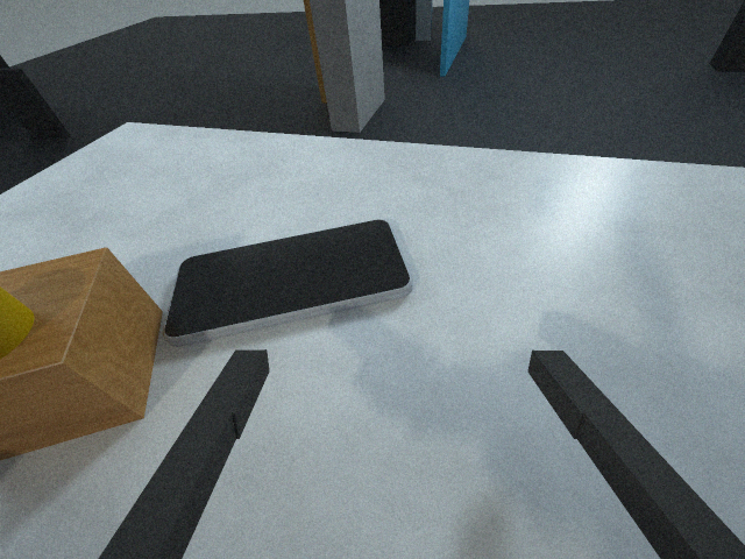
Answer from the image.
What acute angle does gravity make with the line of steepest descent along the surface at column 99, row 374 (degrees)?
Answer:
0 degrees
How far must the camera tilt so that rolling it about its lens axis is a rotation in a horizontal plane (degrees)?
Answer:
43 degrees
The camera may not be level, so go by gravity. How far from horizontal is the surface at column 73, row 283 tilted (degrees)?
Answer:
0 degrees
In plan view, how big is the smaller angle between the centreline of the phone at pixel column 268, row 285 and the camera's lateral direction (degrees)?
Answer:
12 degrees
